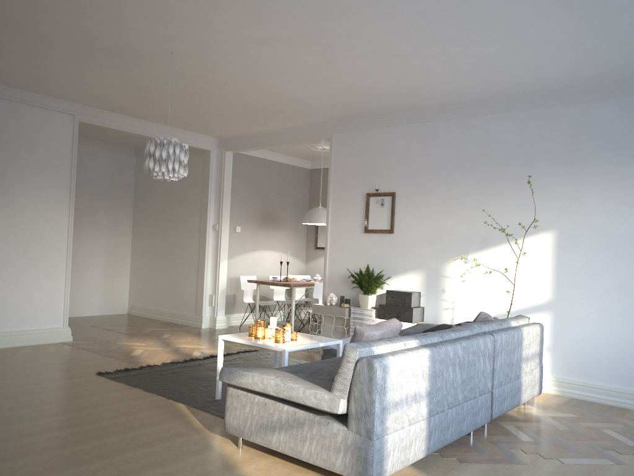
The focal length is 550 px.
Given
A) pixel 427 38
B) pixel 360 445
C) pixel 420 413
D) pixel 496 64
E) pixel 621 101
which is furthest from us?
pixel 621 101

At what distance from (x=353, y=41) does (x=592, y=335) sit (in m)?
3.27

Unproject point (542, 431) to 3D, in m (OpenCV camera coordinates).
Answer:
(1.60, 1.31, 3.89)

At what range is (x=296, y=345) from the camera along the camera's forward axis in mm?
4031

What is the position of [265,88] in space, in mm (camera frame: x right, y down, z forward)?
(-505, -1565, 5432)

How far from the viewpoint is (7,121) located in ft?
19.4

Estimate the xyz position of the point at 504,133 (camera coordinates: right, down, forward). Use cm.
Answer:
(186, -112, 544)

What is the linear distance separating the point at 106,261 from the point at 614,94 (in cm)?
752

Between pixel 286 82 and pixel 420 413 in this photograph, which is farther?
pixel 286 82

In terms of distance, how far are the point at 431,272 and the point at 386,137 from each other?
5.41 ft

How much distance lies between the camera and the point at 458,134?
5.75m

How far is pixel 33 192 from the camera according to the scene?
20.2 feet

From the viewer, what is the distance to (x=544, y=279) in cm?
514

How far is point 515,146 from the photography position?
5.37 meters

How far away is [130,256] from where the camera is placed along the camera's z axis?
9.31m

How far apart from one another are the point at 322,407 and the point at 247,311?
610 cm

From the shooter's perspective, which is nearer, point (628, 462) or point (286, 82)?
point (628, 462)

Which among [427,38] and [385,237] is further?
[385,237]

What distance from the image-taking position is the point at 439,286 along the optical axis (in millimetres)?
5823

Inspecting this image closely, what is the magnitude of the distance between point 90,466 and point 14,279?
3845mm

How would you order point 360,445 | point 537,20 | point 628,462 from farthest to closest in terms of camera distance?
point 537,20, point 628,462, point 360,445

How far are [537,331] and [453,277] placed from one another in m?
1.37

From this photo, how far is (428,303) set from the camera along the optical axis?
5897 millimetres
